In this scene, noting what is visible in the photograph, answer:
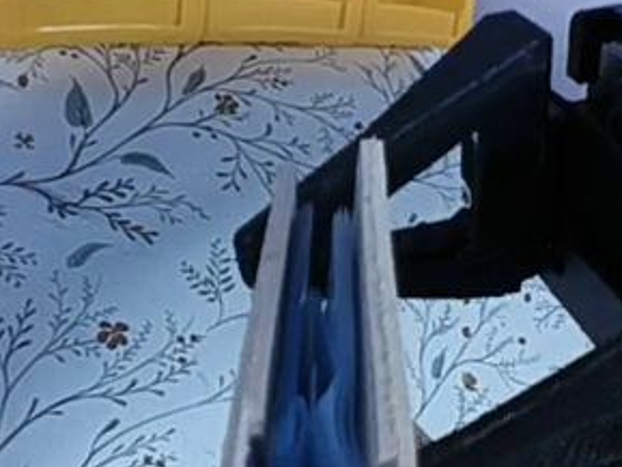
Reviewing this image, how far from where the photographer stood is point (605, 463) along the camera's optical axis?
0.09m

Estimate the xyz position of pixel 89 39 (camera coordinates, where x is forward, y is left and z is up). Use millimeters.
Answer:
(345, 110, 96)

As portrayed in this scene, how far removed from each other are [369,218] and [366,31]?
0.39m

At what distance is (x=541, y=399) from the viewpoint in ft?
0.31

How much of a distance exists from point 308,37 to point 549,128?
12.07 inches

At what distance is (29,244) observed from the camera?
299 millimetres

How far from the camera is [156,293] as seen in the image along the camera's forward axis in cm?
32.1

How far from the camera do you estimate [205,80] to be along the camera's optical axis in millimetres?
411

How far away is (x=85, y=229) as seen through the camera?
0.32 metres

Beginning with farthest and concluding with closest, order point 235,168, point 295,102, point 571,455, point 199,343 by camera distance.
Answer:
point 295,102, point 235,168, point 199,343, point 571,455

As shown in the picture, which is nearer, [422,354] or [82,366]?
[82,366]

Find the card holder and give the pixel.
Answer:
[315, 407]

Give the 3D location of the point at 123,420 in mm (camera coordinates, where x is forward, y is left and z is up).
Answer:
(281, 74, -75)

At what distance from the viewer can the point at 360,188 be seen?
0.339 feet

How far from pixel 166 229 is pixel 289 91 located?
14.4 centimetres

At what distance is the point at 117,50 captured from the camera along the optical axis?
0.39m

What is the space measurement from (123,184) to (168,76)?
85mm

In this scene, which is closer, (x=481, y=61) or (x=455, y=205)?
(x=481, y=61)
